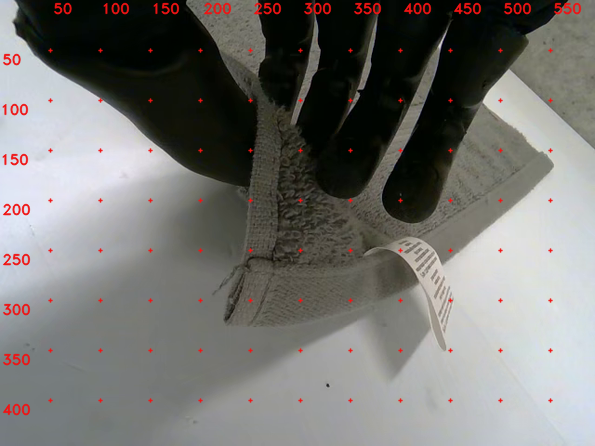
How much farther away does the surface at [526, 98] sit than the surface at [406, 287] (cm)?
about 37 cm
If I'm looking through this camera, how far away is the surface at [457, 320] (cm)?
about 18 cm
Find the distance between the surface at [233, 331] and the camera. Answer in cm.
about 13 cm
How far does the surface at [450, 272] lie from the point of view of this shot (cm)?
about 20 cm
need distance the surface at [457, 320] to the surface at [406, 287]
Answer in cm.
about 3 cm
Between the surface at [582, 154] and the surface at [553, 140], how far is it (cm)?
about 6 cm
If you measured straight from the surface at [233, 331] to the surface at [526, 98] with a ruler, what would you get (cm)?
about 60 cm
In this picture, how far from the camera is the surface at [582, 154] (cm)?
about 49 cm
